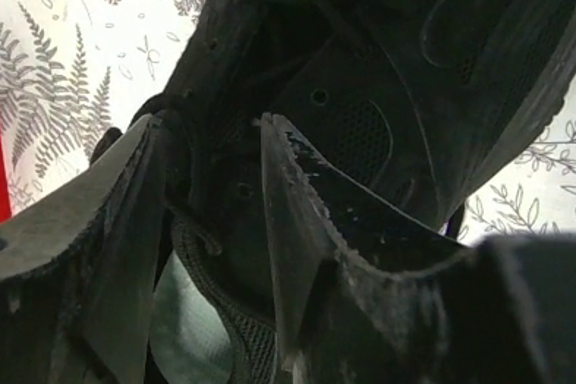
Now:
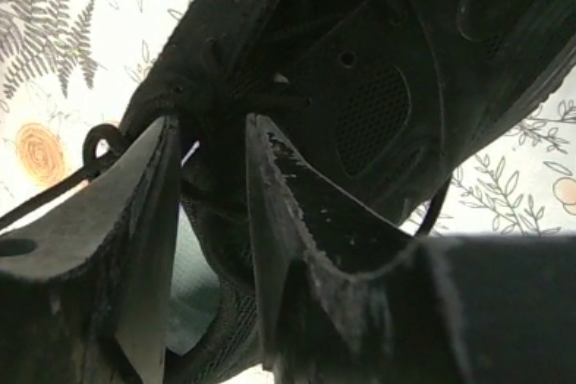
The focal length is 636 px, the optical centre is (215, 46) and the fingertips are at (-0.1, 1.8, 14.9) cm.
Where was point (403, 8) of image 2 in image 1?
[365, 42]
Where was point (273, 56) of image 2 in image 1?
[249, 101]
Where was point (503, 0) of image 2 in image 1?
[465, 24]
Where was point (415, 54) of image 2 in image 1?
[386, 86]
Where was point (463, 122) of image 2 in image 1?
[450, 150]
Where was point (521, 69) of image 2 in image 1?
[502, 91]
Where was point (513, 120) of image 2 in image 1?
[518, 146]
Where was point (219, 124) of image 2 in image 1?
[207, 168]
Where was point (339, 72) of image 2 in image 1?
[314, 111]
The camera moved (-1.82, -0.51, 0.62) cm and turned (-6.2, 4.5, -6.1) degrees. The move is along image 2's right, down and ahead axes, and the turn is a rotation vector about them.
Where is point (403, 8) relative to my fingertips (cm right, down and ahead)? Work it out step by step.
Same point in image 1: (365, 42)
Lens distortion: small
With the camera's turn undone = (365, 42) rotated by (6.2, -4.5, 6.1) degrees = (317, -13)
Disparity in x = 317 - 403 = -86 px
Pixels from centre = 317 - 215 = 102 px
Depth = (focal length · move right - pixels from centre · move ahead) / disparity = (636 · (-1.82) - 102 · 0.62) / (-86) = (-1157.52 - 63.24) / (-86) = -1220.76 / (-86) = 14.2 cm
Right of the camera = (x - centre x) · depth / focal length = (403 - 215) · 14.2 / 636 = 4.2 cm
Down from the camera = (y - centre y) · depth / focal length = (8 - 46) · 14.2 / 636 = -0.8 cm
From the fingertips = (right, down, depth) - fingertips = (4.2, -0.8, 14.2) - (-0.1, 1.8, 14.9) = (4.3, -2.6, -0.7) cm
Between the fingers? no
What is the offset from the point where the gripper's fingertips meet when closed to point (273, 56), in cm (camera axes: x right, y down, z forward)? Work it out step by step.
Same point in image 1: (249, 101)
Lens distortion: small
With the camera's turn undone = (249, 101) rotated by (6.2, -4.5, 6.1) degrees = (197, 33)
Disparity in x = 197 - 273 = -76 px
Pixels from centre = 197 - 215 = -18 px
Depth = (focal length · move right - pixels from centre · move ahead) / disparity = (636 · (-1.82) - (-18) · 0.62) / (-76) = (-1157.52 - (-11.16)) / (-76) = -1146.36 / (-76) = 15.1 cm
Right of the camera = (x - centre x) · depth / focal length = (273 - 215) · 15.1 / 636 = 1.4 cm
Down from the camera = (y - centre y) · depth / focal length = (56 - 46) · 15.1 / 636 = 0.2 cm
From the fingertips = (right, down, depth) - fingertips = (1.4, 0.2, 15.1) - (-0.1, 1.8, 14.9) = (1.5, -1.6, 0.2) cm
Between the fingers? maybe
